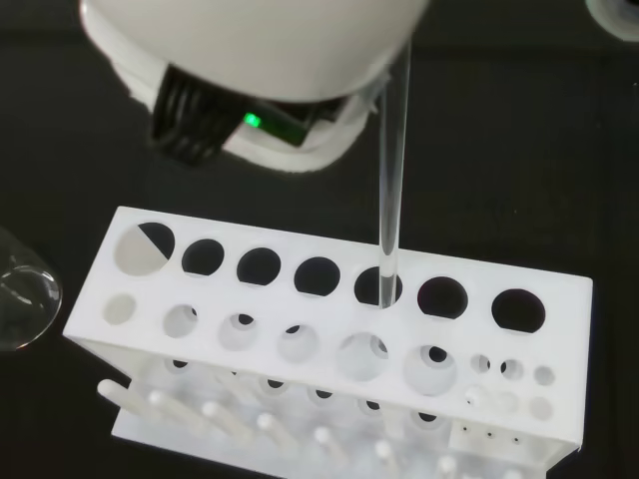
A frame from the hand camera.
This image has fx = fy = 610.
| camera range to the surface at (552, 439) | 0.238 m. |
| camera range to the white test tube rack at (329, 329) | 0.268 m. |
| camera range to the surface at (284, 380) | 0.264 m. |
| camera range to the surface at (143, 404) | 0.318 m. |
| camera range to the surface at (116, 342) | 0.280 m. |
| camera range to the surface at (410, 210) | 0.393 m. |
